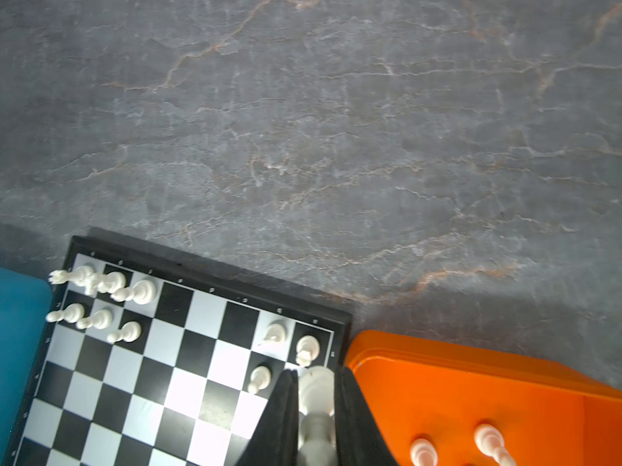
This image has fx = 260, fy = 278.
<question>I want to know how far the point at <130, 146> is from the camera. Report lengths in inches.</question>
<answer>~11.0 in</answer>
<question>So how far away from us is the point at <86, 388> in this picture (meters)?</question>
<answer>~0.239 m</answer>
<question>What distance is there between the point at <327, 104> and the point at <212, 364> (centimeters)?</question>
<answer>~24.7 cm</answer>
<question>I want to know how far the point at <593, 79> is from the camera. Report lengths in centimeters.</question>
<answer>~22.4 cm</answer>
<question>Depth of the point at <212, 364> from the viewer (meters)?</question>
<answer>~0.225 m</answer>
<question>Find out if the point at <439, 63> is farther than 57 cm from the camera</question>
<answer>No</answer>
